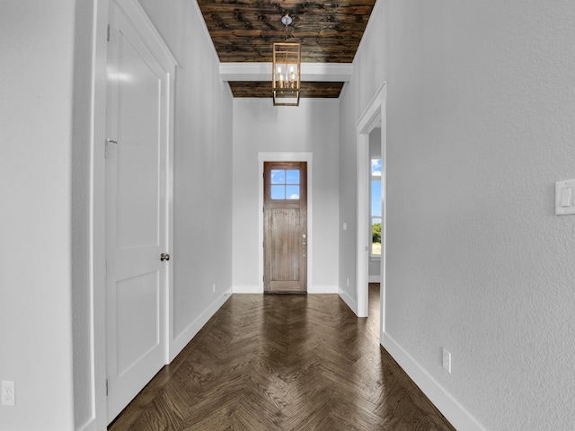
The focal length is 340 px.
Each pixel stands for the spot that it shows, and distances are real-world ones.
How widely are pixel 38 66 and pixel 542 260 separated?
217cm

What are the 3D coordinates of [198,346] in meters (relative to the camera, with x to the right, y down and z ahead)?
(-0.80, 1.18, 3.06)

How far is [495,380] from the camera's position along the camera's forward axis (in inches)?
58.2

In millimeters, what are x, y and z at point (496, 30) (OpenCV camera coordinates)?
(910, -804, 1479)

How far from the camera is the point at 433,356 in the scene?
2068mm

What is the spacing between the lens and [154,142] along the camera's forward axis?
97.6 inches

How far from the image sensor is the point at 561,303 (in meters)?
1.15

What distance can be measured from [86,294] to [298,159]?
4.39 metres

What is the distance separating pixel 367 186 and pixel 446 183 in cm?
230

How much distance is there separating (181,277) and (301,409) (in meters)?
1.54

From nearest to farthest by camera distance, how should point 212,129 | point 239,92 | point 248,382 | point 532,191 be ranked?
point 532,191
point 248,382
point 212,129
point 239,92

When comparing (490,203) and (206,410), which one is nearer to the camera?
(490,203)

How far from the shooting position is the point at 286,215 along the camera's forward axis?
5.63 meters

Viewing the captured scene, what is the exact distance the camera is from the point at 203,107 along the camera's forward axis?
12.3 ft

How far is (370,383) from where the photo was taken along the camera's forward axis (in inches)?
91.7

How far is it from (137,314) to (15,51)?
1.55 metres

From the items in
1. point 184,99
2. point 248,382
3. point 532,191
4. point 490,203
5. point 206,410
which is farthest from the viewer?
point 184,99

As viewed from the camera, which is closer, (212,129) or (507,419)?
(507,419)

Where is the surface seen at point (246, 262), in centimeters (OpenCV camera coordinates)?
(-67, 78, 558)

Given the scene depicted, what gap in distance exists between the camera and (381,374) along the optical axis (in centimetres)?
247

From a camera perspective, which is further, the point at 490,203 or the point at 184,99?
the point at 184,99

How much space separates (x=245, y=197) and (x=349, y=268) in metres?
2.06

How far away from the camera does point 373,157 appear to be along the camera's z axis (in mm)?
7062
